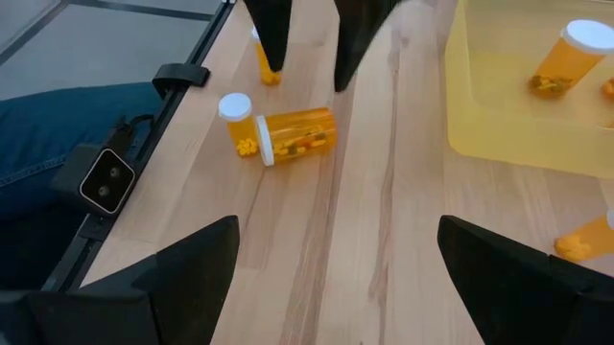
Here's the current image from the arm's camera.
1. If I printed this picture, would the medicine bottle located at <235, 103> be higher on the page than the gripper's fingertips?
yes
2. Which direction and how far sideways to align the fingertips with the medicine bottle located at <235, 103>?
7.0 centimetres to the left
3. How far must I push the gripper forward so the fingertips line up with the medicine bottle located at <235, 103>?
16.0 centimetres
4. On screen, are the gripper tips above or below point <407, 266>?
above
